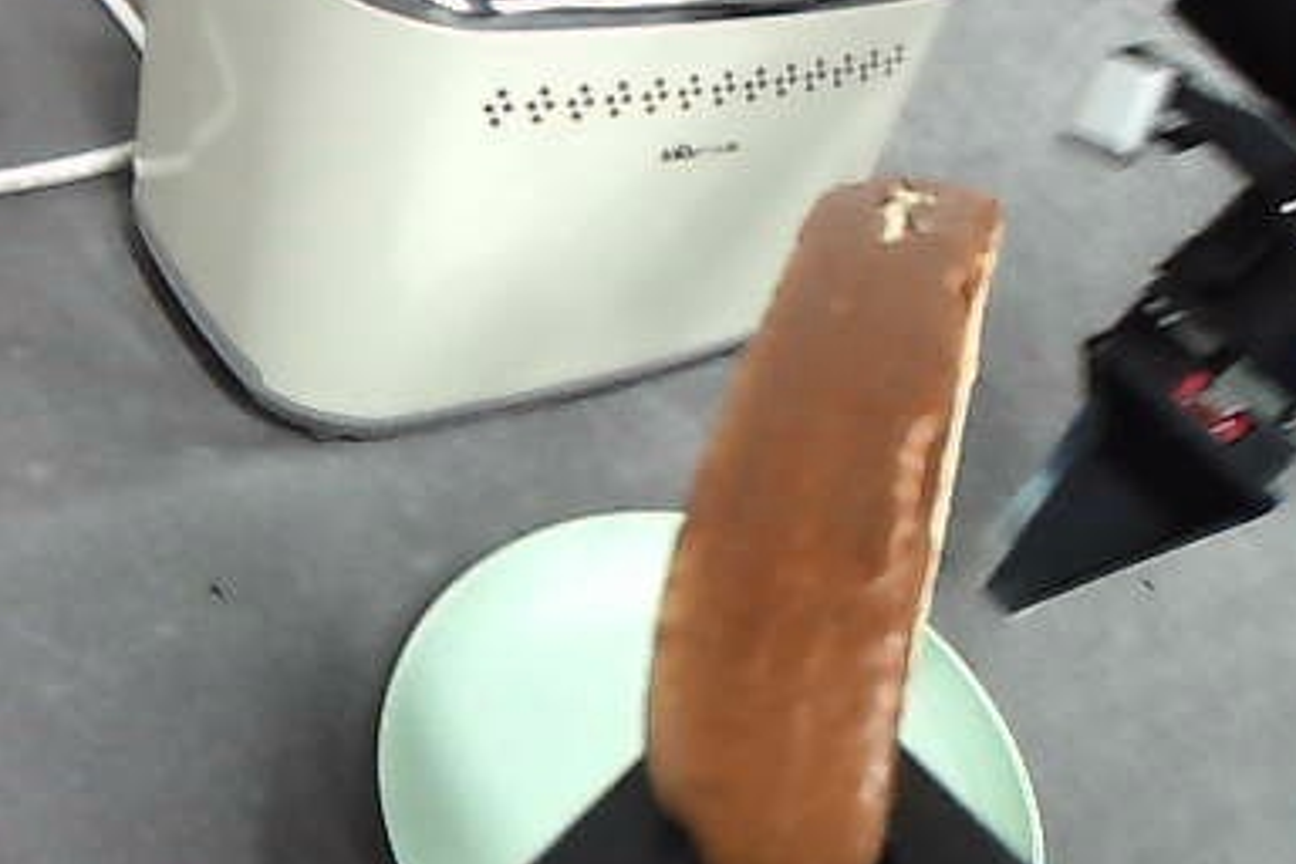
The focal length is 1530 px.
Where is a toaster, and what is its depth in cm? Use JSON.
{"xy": [497, 119], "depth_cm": 43.1}
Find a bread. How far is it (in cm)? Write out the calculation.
Location: (811, 528)
Edge pixels: (672, 568), (924, 616)
Size in pixels = sqrt((924 - 672)**2 + (616 - 568)**2) = 257 px
Real size ~ 1.7 cm
Distance = focal length * real size / size in pixels = 1530 * 1.7 / 257 = 10.1 cm
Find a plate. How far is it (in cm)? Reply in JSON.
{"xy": [514, 710], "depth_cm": 46.3}
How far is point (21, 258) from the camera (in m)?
0.531
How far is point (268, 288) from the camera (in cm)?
47.2
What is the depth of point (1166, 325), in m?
0.442
